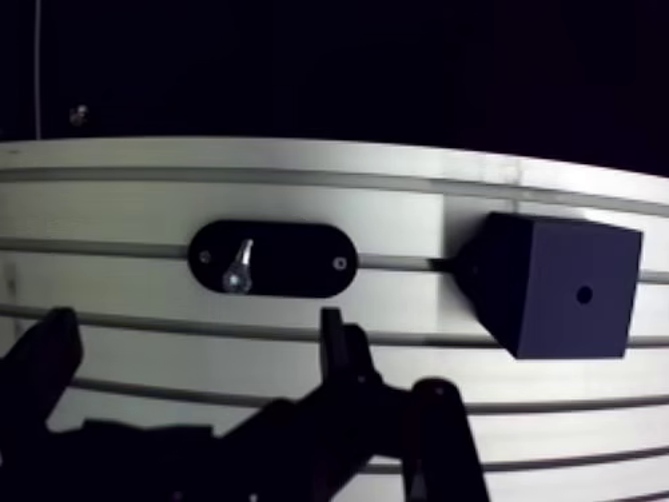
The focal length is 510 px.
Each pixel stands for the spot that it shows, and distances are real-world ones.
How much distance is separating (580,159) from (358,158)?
15.5cm

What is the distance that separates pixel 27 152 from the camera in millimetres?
303

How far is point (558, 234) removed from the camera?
0.252 metres

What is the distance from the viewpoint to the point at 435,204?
31.8cm

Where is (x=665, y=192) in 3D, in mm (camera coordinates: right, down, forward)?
(247, -44, 321)

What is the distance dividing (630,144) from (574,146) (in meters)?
0.050

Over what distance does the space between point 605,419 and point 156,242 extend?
0.357 m

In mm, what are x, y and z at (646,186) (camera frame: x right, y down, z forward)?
(228, -48, 320)

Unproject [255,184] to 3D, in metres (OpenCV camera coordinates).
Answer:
(-0.048, -0.041, 0.313)

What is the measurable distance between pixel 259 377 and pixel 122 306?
0.104 meters

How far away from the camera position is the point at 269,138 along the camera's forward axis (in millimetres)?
310

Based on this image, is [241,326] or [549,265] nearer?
[549,265]

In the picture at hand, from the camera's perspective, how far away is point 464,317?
329mm

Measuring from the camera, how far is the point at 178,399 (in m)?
0.333

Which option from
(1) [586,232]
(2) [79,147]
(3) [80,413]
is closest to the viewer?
(1) [586,232]

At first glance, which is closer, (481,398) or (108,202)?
(108,202)

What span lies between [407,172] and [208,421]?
0.214 metres

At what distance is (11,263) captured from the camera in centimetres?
31.4

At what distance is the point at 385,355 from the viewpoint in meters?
0.331

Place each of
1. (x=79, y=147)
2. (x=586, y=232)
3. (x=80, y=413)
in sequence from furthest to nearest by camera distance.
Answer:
(x=80, y=413) → (x=79, y=147) → (x=586, y=232)

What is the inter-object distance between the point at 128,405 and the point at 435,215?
0.248 metres

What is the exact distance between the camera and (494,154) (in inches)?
12.36
